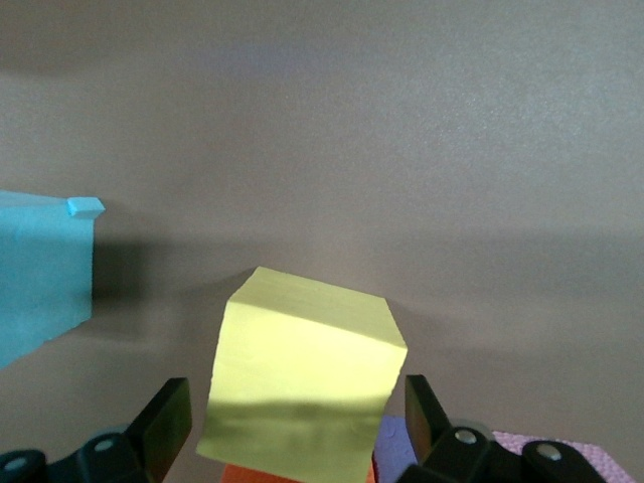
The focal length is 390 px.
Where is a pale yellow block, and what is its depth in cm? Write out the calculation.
Position in the image: (302, 378)
Opposite edges: (214, 358), (386, 401)
Apparent size = √((386 − 214)² + (401 − 358)²) = 177 px
Actual size ≈ 6.0 cm
Distance from the camera = focal length × actual size ÷ apparent size = 390 × 6.0 ÷ 177 = 13.2 cm
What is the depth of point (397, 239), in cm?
18.6
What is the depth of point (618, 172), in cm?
18.0
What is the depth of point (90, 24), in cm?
17.4
